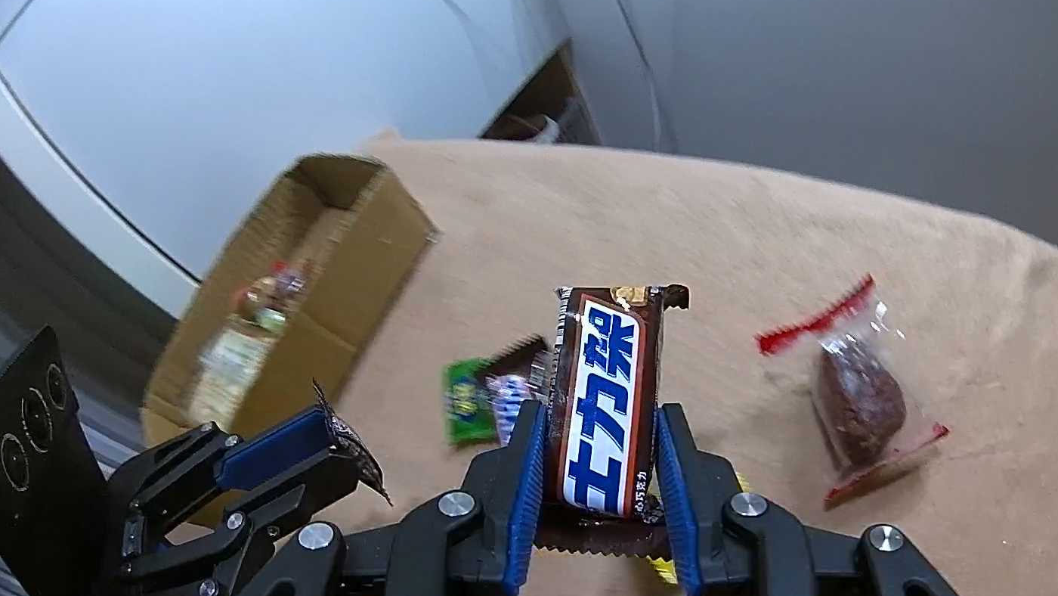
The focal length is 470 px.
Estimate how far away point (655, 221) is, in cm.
25.1
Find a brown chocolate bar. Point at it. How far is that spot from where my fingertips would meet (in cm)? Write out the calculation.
Where the fingertips would meet: pixel (602, 424), depth ≈ 12.9 cm
Brown chocolate bar: pixel (610, 330), depth ≈ 12.3 cm
Ahead = object depth - fingertip depth = 12.3 - 12.9 = -0.6 cm
Right of the fingertips ≈ 0.2 cm
Down from the fingertips ≈ -2.8 cm
Total distance = sqrt(ahead^2 + right^2 + down^2) = sqrt((-0.6)^2 + 0.2^2 + (-2.8)^2) = 2.9 cm
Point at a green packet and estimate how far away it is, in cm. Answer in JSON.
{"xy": [468, 412], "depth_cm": 21.8}
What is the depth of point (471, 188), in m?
0.317
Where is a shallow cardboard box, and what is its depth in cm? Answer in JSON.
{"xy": [337, 210], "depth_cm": 36.1}
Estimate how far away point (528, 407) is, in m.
0.117
